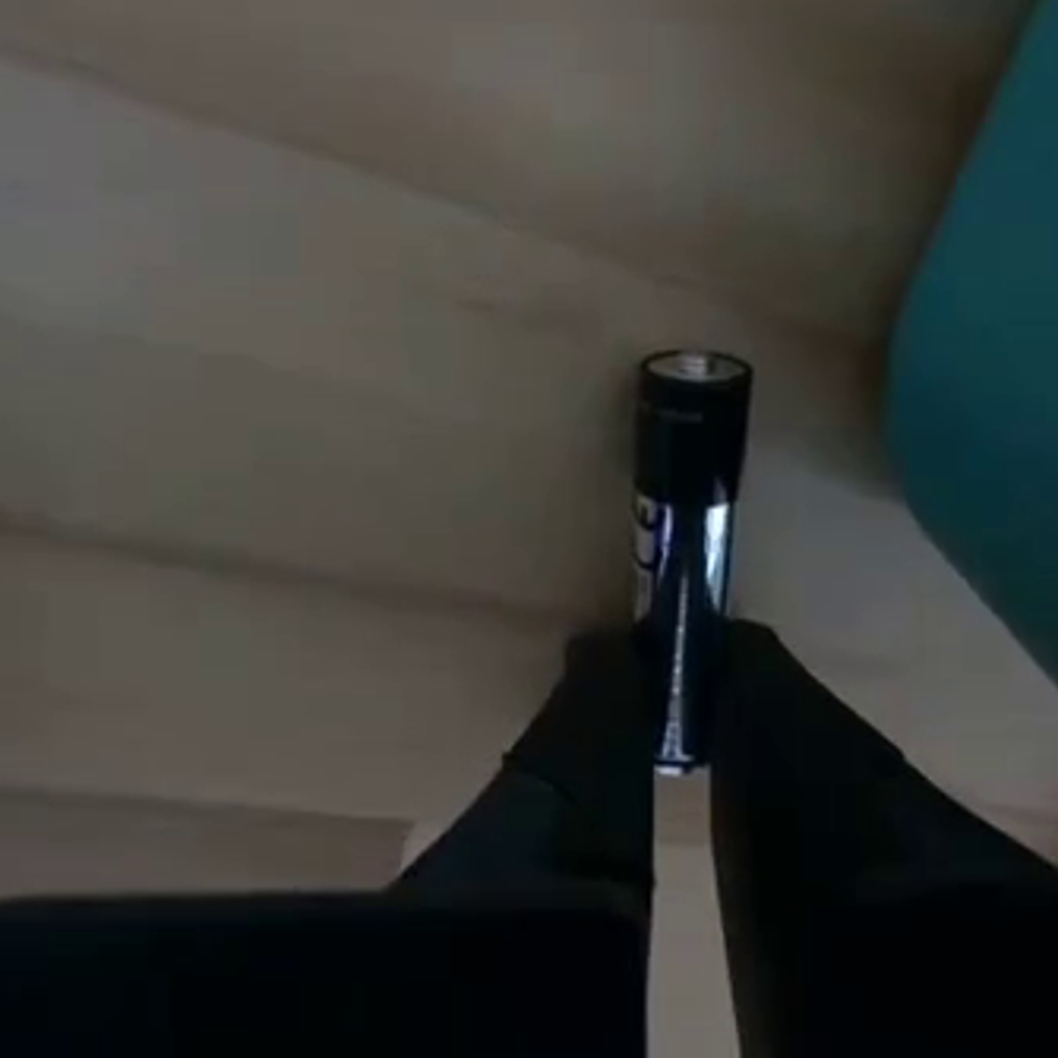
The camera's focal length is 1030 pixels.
(1) How long is the small dark cylindrical battery at <690, 380> in actual size, in cm? No need to be exact.
Solution: 4 centimeters.
(2) What's the distance from my viewpoint to the small dark cylindrical battery at <690, 380>, in cm? No need to be exact.
Solution: 9 centimeters.
